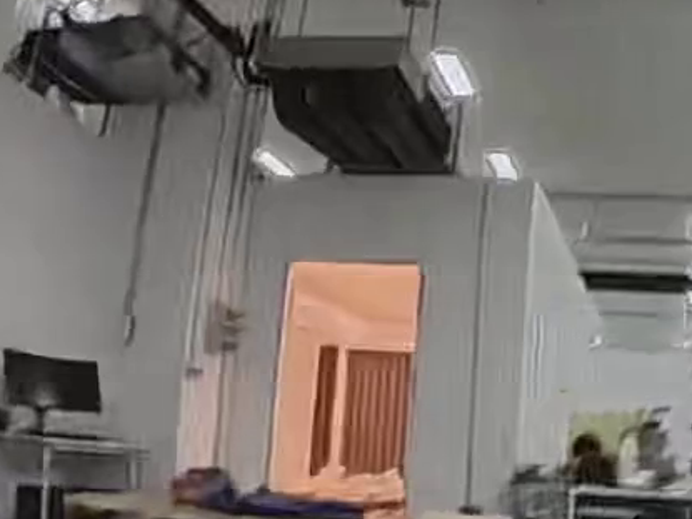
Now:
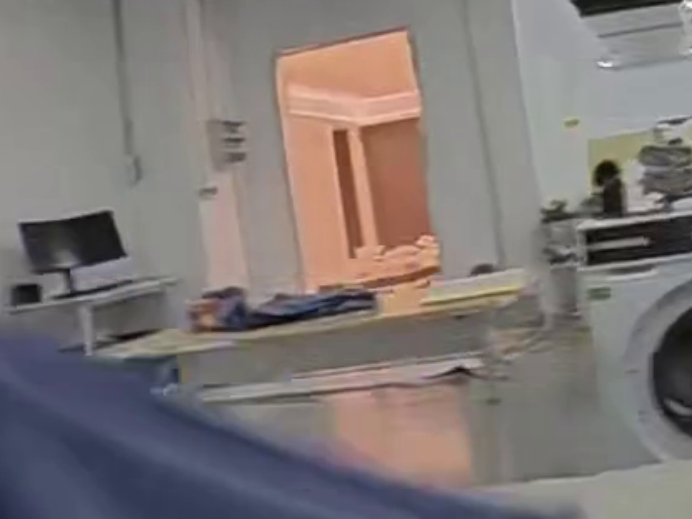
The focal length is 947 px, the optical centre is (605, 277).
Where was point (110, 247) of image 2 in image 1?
[88, 399]
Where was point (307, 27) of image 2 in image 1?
[325, 239]
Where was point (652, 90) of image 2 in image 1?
[639, 375]
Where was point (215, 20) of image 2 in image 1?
[240, 210]
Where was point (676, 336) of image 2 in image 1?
out of view
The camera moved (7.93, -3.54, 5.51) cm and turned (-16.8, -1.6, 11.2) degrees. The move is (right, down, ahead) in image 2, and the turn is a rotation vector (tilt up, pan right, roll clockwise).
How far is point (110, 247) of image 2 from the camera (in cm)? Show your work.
Match in image 1: (88, 399)
Lens distortion: too large to triangulate
Estimated depth: about 577.5 cm
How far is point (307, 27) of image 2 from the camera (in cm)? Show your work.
Match in image 1: (325, 239)
Lens distortion: too large to triangulate
Estimated depth: about 688.3 cm
